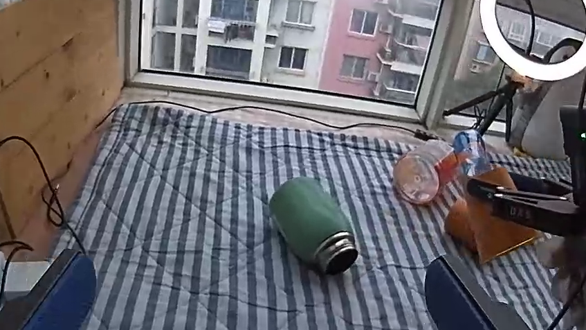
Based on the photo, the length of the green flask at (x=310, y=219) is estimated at 5.2 inches.
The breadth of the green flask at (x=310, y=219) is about 3.0 inches.
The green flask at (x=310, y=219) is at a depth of 19.8 inches.
